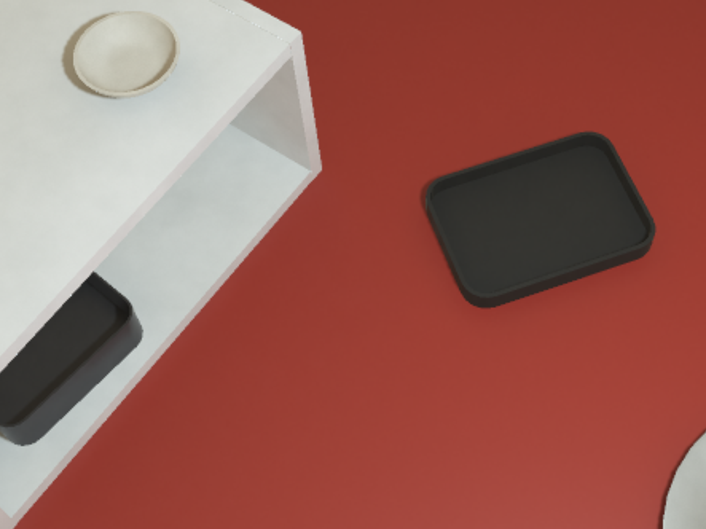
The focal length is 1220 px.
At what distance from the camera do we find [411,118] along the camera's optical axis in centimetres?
117.4

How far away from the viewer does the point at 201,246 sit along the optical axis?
1102 millimetres

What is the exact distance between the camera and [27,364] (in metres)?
1.052

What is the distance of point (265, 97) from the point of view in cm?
107.6

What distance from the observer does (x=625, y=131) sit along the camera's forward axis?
115.2 cm

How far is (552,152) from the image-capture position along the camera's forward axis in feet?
3.724

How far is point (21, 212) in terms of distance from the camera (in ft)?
2.994

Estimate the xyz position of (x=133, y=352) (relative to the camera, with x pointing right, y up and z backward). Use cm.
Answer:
(-18.8, -7.6, -105.4)

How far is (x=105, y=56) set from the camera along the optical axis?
97.4cm

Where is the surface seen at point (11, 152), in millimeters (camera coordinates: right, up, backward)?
(-259, 85, -940)

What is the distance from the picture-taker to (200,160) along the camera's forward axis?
1148 millimetres
